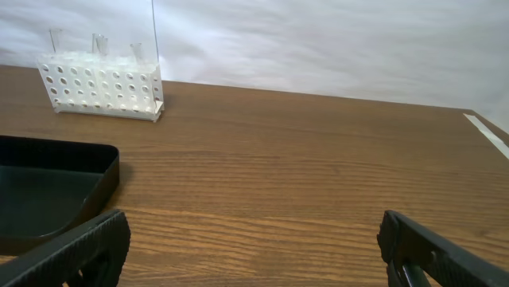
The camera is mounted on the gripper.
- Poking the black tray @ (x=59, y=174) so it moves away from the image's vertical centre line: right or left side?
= right
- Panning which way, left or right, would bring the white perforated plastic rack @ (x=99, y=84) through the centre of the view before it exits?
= left
